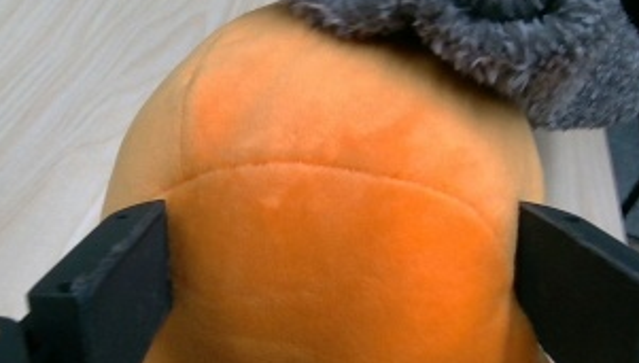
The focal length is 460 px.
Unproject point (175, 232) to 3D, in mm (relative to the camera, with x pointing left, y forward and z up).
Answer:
(27, 85, -10)

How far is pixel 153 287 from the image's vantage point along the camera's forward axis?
79 millimetres

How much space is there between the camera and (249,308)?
0.265 ft

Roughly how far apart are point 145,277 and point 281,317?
0.02m

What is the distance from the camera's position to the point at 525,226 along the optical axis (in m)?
0.09

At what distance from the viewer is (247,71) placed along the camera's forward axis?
0.09 meters

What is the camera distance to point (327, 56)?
0.09 m

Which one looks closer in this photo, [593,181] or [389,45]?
[389,45]

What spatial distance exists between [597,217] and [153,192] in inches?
8.03

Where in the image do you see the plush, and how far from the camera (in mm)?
(330, 262), 79 mm

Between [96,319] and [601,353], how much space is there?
75mm

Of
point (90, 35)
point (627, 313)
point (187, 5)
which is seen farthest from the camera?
point (187, 5)

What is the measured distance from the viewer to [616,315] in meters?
0.07

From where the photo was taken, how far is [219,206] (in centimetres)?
8.1

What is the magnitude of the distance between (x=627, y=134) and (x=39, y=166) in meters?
1.38

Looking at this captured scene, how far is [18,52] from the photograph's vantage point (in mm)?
252

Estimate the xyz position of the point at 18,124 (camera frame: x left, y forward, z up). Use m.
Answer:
(0.148, 0.219, 0.028)

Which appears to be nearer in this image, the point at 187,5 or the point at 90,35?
the point at 90,35
